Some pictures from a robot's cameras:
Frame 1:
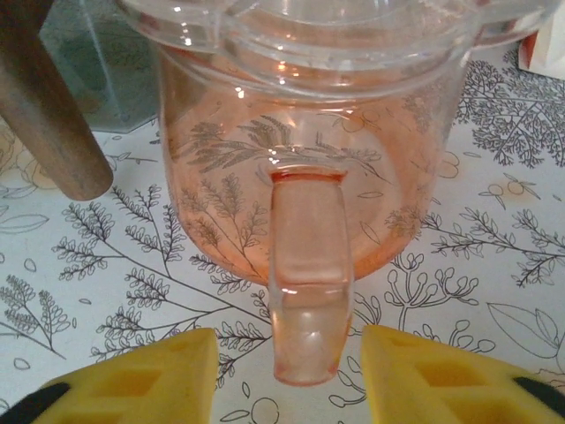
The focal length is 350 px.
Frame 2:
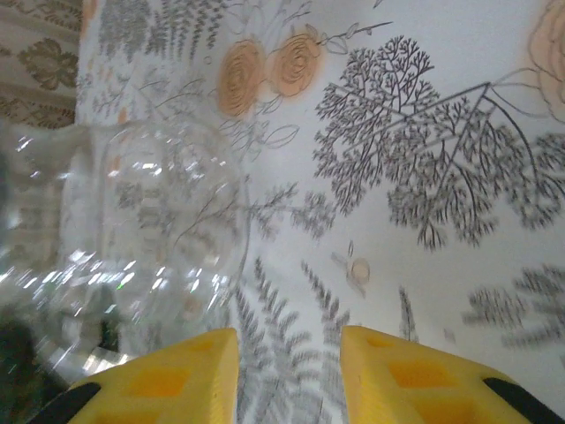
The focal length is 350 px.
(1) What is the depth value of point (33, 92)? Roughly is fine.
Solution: 46cm
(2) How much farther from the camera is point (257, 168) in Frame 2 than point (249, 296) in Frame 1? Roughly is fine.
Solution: 3cm
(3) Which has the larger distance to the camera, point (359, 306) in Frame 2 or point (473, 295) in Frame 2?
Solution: Point (359, 306) in Frame 2
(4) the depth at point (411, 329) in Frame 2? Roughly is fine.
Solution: 11cm
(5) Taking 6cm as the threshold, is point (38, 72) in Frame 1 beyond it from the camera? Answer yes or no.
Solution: Yes
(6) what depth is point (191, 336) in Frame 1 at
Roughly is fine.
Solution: 8cm
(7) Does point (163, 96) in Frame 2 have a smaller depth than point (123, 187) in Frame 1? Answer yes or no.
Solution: No
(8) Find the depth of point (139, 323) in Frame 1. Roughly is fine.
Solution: 13cm
